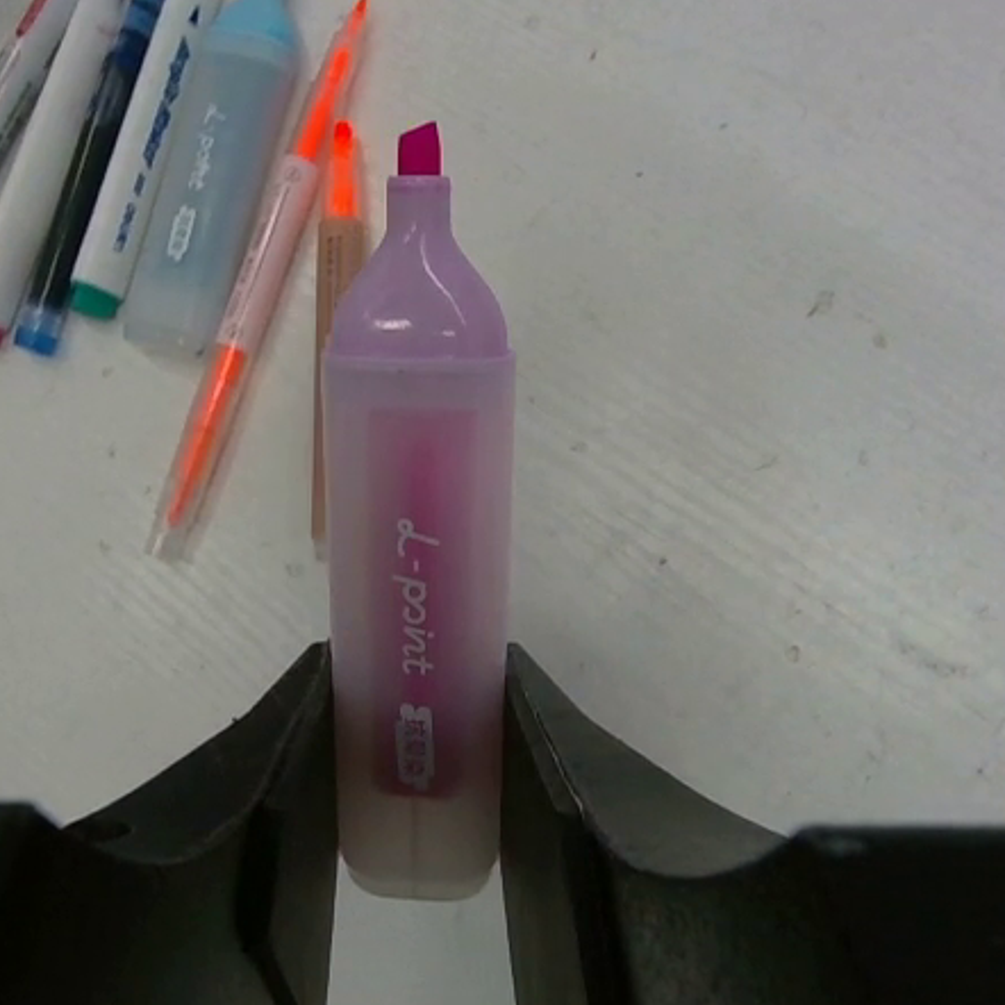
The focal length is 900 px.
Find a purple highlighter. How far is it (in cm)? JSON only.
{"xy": [419, 360], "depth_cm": 10.7}
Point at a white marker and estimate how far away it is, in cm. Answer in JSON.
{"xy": [105, 298], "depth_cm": 22.0}
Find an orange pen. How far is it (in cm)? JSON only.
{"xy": [294, 185], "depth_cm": 21.4}
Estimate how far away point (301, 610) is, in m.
0.21
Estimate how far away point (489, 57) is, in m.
0.21
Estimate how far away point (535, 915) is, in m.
0.09
